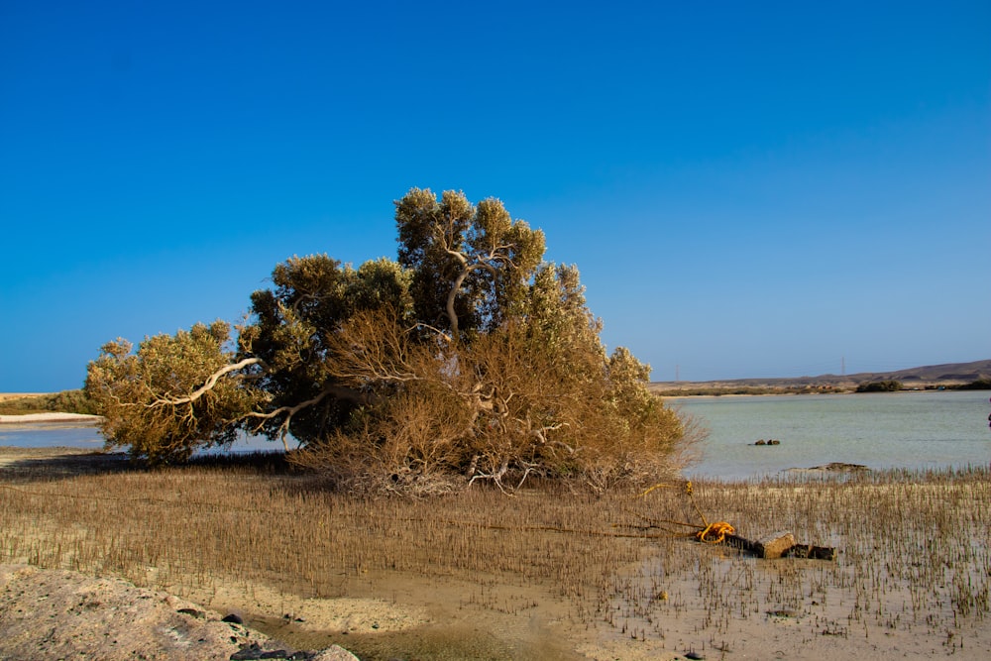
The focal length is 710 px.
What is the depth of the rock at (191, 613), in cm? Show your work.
Endpoints: (177, 609), (205, 616)
Real size: about 29.8 cm
Size in pixels = sqrt((205 - 177)^2 + (616 - 609)^2) = 29 px
Depth = focal length * real size / size in pixels = 710 * 29.8 / 29 = 729.6 cm
